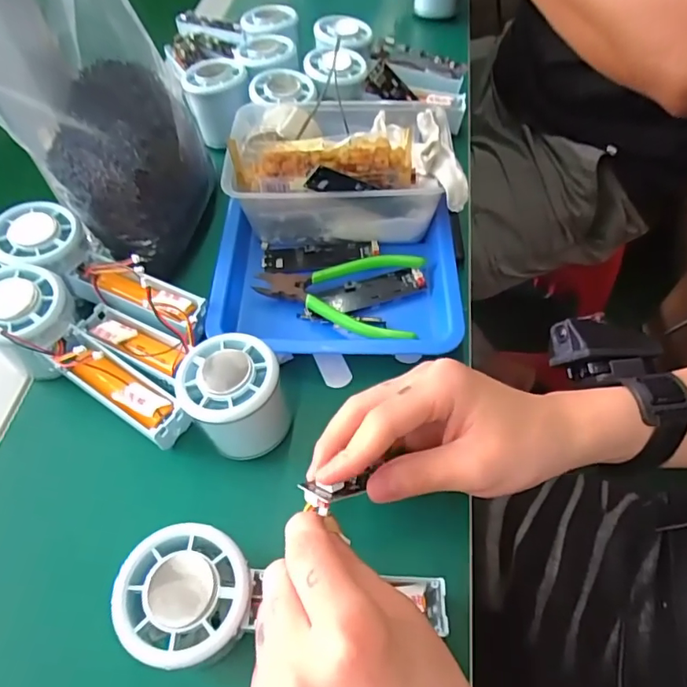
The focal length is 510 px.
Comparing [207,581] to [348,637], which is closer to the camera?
[348,637]

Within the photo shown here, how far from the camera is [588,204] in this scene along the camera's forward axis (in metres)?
0.66

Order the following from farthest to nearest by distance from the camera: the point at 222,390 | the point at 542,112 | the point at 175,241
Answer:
the point at 542,112, the point at 175,241, the point at 222,390

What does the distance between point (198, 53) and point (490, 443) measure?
479 millimetres

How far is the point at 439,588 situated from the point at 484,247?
0.54m

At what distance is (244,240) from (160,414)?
0.16m

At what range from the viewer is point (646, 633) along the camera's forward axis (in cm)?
30.3

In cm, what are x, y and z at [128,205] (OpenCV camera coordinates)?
(-14.6, -9.4, 35.0)

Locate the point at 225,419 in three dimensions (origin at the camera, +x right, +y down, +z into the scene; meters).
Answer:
(-0.063, 0.040, 0.273)

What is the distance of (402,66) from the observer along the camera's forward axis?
503 millimetres

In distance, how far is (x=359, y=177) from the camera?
1.194 feet

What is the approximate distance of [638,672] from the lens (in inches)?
11.64

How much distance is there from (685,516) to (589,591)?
0.08m

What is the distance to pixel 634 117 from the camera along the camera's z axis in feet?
2.04

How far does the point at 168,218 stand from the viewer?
14.75 inches

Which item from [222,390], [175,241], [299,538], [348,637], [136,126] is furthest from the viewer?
[175,241]

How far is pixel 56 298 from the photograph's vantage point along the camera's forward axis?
1.061 feet

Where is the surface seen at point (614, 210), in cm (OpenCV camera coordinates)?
(36.1, -17.7, 68.4)

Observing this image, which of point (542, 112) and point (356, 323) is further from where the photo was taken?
point (542, 112)

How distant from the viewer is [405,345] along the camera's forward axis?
338 mm

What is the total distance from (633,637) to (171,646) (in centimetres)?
26.6

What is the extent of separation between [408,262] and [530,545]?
0.22 m

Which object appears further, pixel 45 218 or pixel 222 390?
pixel 45 218
